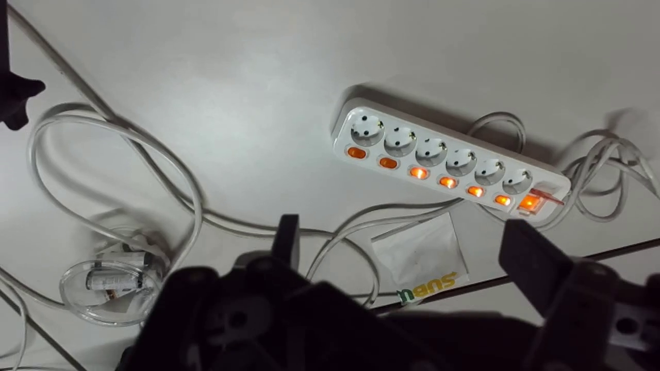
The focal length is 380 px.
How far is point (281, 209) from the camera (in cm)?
53.4
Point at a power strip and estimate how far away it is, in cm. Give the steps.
Position in the image: (393, 143)
Endpoints: (440, 191), (460, 132)
Apparent span = √((460 − 440)² + (191 − 132)²) = 62 px
Actual span ≈ 7.9 cm
Depth = focal length × actual span ÷ apparent span = 380 × 7.9 ÷ 62 = 48.4 cm
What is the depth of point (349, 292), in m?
0.638
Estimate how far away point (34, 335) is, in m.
0.608
